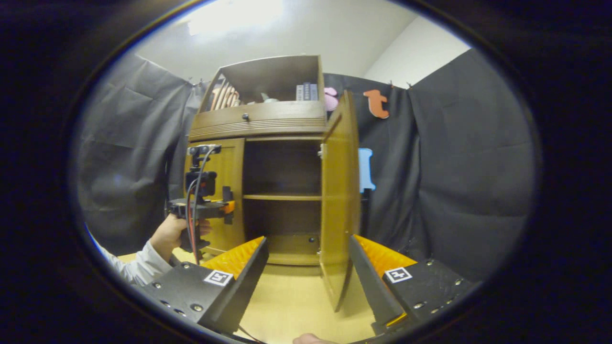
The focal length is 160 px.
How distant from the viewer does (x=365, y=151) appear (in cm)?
92.1

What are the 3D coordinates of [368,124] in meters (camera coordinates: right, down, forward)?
(0.429, -0.399, 0.948)

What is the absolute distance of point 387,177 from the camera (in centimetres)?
89.9

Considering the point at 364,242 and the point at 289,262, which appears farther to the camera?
the point at 289,262

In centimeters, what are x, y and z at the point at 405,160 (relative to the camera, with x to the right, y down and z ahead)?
(68.2, -12.1, 89.8)

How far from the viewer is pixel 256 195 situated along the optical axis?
515mm

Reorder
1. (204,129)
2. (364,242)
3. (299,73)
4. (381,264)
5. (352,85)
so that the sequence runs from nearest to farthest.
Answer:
(381,264) < (364,242) < (204,129) < (299,73) < (352,85)

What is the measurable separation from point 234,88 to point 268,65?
347 millimetres

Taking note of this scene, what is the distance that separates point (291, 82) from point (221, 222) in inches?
38.10

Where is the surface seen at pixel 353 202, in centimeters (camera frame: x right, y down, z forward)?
(6.3, 4.2, 19.9)

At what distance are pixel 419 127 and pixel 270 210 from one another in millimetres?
1251

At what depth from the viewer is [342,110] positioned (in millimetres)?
238

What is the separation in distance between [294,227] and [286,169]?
0.367 metres

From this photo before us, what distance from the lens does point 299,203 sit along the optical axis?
2.653 feet

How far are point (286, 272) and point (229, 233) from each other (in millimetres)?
279

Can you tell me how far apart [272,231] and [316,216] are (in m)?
0.265

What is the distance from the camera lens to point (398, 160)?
89.4 cm

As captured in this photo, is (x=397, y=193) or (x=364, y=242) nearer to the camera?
(x=364, y=242)

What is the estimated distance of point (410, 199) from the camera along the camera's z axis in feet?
2.879

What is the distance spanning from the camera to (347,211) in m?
0.219

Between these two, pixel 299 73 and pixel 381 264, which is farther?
pixel 299 73

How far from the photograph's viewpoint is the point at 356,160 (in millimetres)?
200

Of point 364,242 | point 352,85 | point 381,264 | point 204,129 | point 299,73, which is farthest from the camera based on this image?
point 352,85
